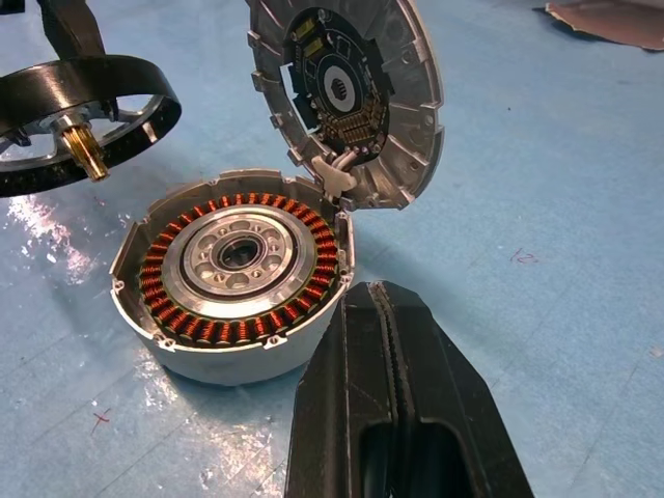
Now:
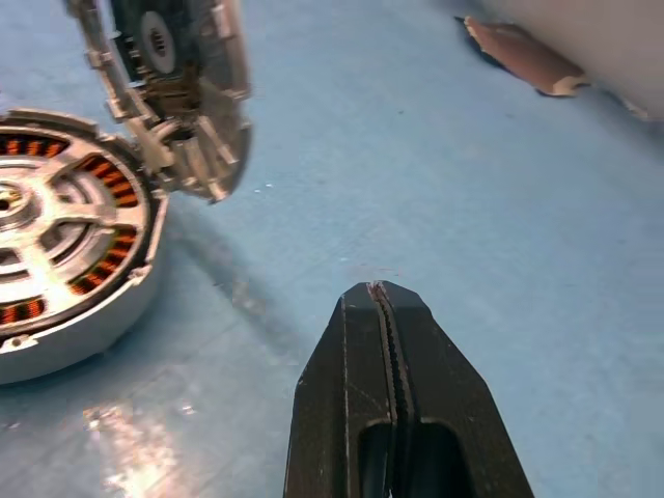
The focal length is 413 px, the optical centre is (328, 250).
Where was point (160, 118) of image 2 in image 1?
[337, 152]
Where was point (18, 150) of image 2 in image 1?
[230, 203]
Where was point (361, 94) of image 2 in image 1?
[466, 101]
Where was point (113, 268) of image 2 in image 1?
[323, 279]
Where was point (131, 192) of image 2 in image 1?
[318, 218]
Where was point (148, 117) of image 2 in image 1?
[327, 154]
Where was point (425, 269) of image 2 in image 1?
[584, 242]
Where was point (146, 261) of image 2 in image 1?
[349, 270]
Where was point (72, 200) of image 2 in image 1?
[278, 232]
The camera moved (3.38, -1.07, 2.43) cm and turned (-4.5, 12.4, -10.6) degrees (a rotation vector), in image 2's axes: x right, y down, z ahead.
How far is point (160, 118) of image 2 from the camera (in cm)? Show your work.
Same point in image 1: (337, 152)
Lens distortion: small
Without the rotation = (337, 152) rotated by (4.5, -12.4, 10.6) degrees = (268, 110)
Disparity in x = 268 - 160 = 108 px
Pixels from centre = 268 - 328 = -60 px
Depth = (focal length × move right - pixels from centre × move ahead) / disparity = (413 × 3.38 - (-60) × 2.43) / 108 = (1395.94 - (-145.8)) / 108 = 1541.74 / 108 = 14.3 cm
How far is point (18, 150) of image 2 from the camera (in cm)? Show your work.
Same point in image 1: (230, 203)
Lens distortion: small
Without the rotation = (230, 203) rotated by (4.5, -12.4, 10.6) degrees = (142, 137)
Disparity in x = 142 - 18 = 124 px
Pixels from centre = 142 - 328 = -186 px
Depth = (focal length × move right - pixels from centre × move ahead) / disparity = (413 × 3.38 - (-186) × 2.43) / 124 = (1395.94 - (-451.98)) / 124 = 1847.92 / 124 = 14.9 cm
